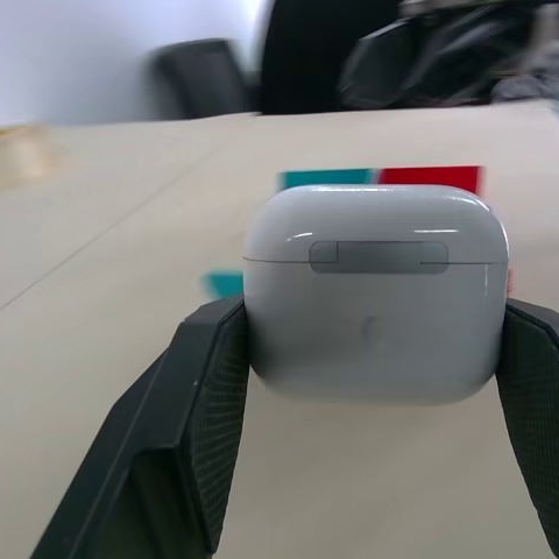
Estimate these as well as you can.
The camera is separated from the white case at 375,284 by 9 cm.
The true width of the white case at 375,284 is 5 cm.
